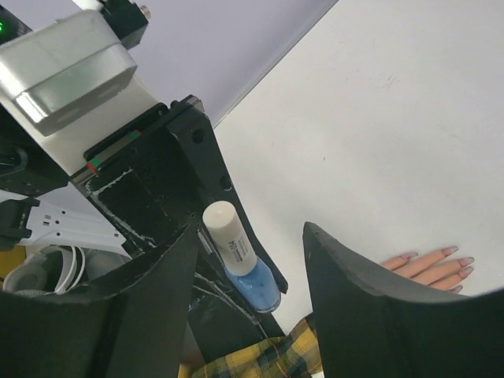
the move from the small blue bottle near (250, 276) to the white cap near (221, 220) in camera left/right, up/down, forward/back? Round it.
1 centimetre left, 3 centimetres up, 3 centimetres back

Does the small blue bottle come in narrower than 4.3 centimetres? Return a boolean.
true

